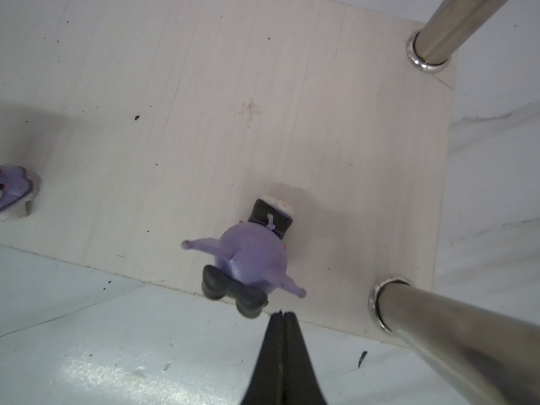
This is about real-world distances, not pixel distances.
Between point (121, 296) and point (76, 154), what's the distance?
Estimated: 11.4 cm.
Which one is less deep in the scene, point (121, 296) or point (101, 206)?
Point (101, 206) is nearer the lens.
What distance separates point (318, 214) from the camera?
Maybe 14.2 cm.
